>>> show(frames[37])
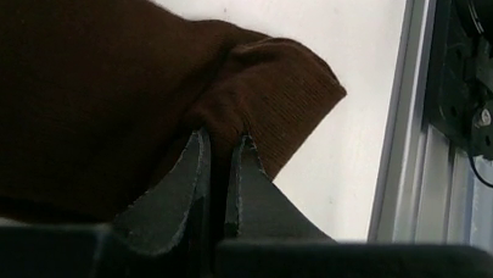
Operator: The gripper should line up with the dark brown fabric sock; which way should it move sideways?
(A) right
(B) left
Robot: (B)
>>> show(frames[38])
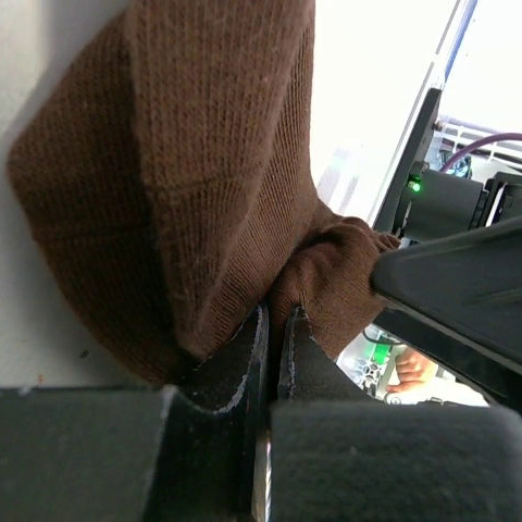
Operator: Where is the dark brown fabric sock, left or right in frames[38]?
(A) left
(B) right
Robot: (A)
